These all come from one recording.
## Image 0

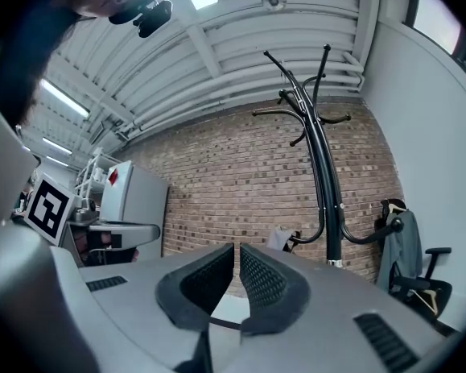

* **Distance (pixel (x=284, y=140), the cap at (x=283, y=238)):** 114.1 cm
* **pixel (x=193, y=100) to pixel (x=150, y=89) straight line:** 89.1 cm
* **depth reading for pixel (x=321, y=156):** 25.0 cm
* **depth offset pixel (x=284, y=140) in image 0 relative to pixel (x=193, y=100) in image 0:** -23.3 cm
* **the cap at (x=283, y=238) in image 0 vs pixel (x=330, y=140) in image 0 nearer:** The cap at (x=283, y=238) in image 0
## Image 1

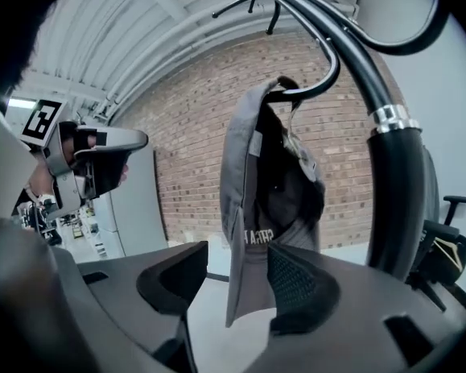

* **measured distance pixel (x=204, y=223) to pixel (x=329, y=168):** 112.5 cm
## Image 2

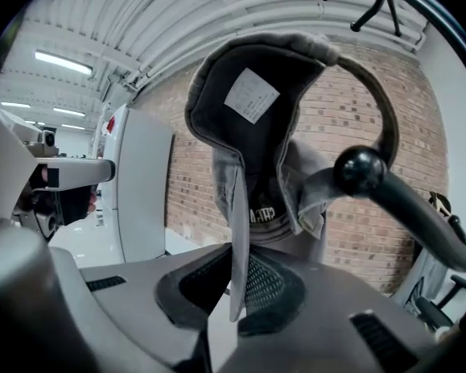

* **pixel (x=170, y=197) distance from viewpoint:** 126.7 cm
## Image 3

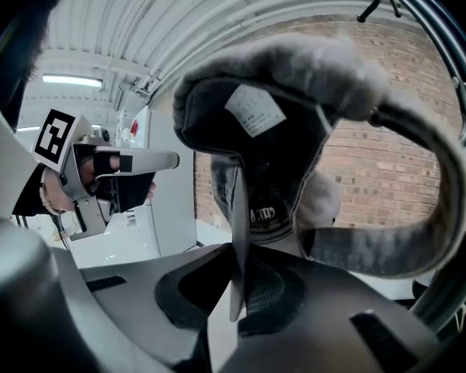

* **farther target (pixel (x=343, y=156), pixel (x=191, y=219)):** Pixel (x=191, y=219)
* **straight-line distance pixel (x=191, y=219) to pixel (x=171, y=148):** 81.9 cm
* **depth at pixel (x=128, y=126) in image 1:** 145.9 cm
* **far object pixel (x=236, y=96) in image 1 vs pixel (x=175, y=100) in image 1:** Pixel (x=175, y=100) in image 1
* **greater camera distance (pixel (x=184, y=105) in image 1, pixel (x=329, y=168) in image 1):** Pixel (x=184, y=105) in image 1
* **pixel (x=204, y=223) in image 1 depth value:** 109.8 cm
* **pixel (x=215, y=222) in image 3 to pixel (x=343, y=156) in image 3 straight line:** 128.5 cm
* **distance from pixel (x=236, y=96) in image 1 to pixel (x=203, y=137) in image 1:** 45.8 cm
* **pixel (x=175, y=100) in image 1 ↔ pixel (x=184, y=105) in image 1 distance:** 18.3 cm
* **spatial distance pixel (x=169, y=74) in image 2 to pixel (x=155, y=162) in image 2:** 154.8 cm
